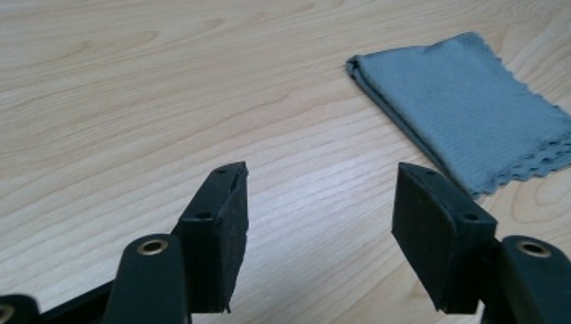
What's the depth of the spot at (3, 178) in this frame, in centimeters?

about 14.6 cm

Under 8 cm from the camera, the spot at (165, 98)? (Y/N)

N

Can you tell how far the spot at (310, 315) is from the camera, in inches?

about 4.9 in

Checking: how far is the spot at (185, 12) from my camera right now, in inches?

about 9.9 in

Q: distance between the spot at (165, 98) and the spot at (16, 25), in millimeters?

about 119 mm

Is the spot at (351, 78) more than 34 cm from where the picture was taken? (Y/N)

N

